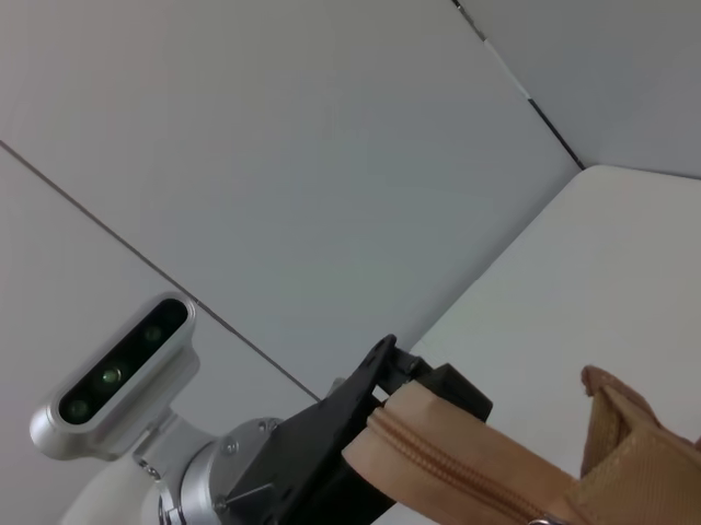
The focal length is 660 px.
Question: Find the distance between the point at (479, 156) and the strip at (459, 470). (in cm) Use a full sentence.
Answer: The 3D distance between the point at (479, 156) and the strip at (459, 470) comes to 59.6 cm.

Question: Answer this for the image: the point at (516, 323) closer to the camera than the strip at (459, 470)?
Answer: No.

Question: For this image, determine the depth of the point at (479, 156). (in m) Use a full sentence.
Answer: In camera coordinates, the point at (479, 156) has a depth of 0.736 m.

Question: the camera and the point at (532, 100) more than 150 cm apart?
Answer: No.

